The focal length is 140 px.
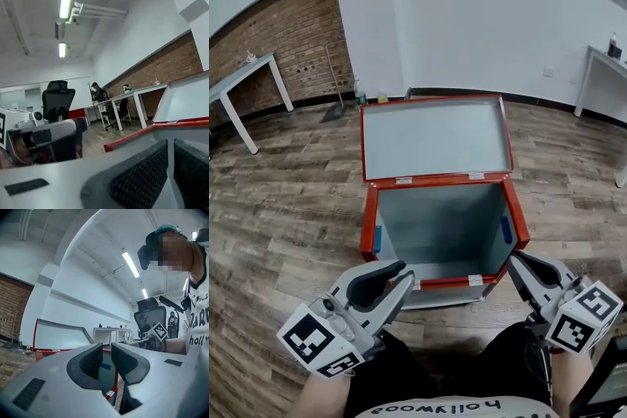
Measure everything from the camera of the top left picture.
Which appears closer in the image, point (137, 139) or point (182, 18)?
point (137, 139)

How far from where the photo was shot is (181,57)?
6.214ft

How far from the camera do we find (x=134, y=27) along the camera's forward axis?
9.261 ft

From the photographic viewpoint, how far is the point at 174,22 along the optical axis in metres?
1.714

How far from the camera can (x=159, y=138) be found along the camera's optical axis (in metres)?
0.392

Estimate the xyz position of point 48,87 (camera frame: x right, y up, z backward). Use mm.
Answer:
(-753, 196, -1960)

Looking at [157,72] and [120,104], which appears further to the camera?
[120,104]

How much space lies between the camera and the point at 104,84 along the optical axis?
18.619 ft

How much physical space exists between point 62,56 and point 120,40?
2817 millimetres

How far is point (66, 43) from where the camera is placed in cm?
468.3

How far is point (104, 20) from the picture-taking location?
149.50 inches

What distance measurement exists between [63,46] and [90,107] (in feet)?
8.677

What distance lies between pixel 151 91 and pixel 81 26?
10.051ft

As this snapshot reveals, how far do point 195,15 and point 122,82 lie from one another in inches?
123.01

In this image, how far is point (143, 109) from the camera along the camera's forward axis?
3.344 meters

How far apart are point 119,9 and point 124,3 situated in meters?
0.314

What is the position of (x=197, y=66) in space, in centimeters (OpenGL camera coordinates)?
(132.9, 52.6, -163.1)

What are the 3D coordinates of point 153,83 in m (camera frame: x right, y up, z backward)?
(1.018, 0.438, -2.807)

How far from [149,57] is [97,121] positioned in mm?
4172

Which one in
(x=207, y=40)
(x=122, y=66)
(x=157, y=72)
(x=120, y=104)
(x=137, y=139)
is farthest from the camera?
(x=122, y=66)

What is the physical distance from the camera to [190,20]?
134.5 cm

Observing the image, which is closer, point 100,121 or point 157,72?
point 157,72

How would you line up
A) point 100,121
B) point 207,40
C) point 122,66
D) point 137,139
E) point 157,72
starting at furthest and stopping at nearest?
point 100,121 > point 122,66 > point 157,72 > point 207,40 > point 137,139
